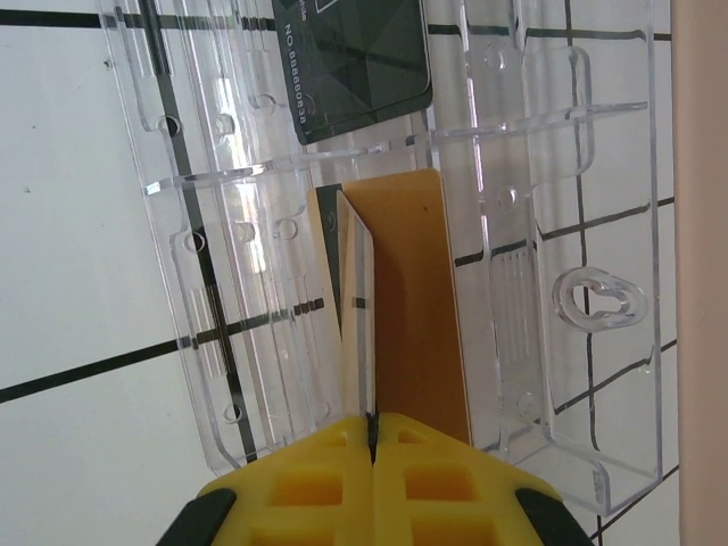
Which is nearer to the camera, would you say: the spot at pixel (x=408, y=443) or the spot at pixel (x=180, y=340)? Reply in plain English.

The nearer one is the spot at pixel (x=408, y=443).

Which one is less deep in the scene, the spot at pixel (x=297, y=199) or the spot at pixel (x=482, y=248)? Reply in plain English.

Going with the spot at pixel (x=297, y=199).

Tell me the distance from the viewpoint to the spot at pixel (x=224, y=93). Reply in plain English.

It's roughly 14.7 centimetres from the lens.

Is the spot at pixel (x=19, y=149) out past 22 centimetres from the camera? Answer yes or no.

No

